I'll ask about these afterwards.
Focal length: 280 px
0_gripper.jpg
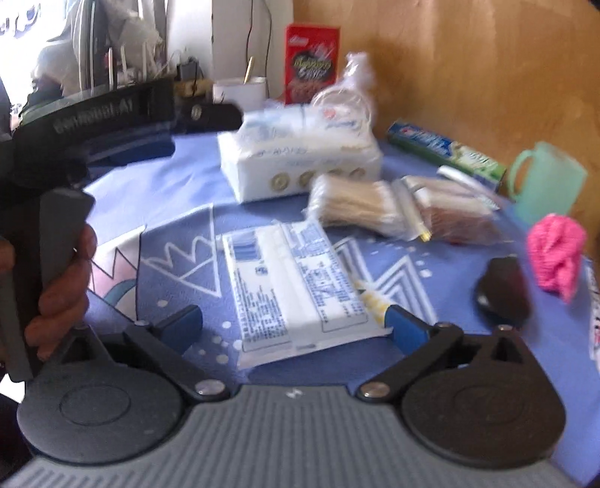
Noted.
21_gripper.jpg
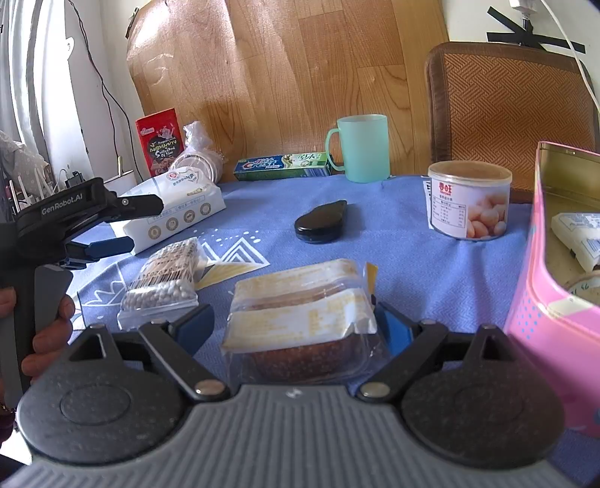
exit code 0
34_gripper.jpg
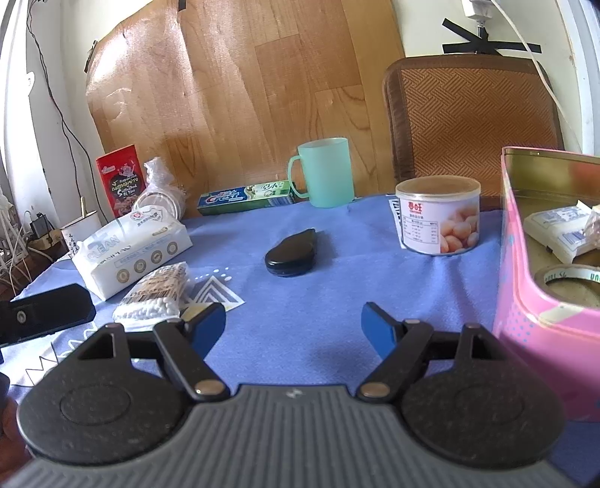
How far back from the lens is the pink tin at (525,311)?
3.0 in

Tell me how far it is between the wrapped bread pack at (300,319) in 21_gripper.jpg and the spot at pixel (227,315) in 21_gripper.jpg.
3.1 in

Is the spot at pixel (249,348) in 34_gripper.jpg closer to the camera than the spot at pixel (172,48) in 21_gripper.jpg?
yes

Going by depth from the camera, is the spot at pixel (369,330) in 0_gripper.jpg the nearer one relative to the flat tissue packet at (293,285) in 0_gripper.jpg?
yes

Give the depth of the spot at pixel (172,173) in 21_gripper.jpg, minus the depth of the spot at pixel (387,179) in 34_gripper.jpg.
-4.6 in

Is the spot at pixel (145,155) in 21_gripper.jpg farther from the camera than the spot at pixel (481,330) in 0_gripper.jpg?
yes

